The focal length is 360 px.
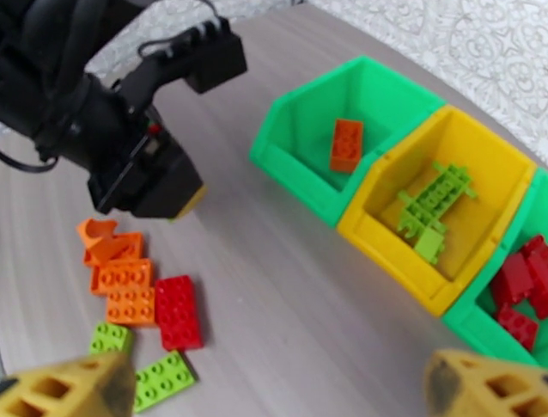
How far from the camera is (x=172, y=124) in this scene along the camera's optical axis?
0.451 m

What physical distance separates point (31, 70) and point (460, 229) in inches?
15.34

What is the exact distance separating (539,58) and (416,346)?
402 millimetres

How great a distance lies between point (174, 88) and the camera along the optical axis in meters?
0.499

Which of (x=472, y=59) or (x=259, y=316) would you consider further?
(x=472, y=59)

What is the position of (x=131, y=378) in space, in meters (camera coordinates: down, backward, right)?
(0.051, -0.092, -0.043)

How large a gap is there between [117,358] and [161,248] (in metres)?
0.268

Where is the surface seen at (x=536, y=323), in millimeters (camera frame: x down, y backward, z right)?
(108, -245, 239)

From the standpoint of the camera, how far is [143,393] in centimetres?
24.7

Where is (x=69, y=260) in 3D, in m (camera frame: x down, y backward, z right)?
(0.057, -0.337, -0.221)

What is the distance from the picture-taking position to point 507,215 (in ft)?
0.824

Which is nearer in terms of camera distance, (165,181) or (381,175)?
(165,181)

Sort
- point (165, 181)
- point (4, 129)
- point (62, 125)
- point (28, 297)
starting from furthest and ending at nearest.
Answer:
point (4, 129)
point (28, 297)
point (165, 181)
point (62, 125)

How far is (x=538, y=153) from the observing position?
16.45 inches

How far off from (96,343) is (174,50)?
245mm

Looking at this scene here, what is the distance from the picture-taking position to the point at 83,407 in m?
0.063

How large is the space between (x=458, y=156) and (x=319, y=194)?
0.170 m

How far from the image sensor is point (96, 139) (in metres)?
0.204

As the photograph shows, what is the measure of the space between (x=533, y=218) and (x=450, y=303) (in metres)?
0.160

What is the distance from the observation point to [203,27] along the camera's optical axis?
0.720 ft

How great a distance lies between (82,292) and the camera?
31.5 centimetres

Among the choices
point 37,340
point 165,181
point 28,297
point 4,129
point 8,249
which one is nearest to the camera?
point 165,181
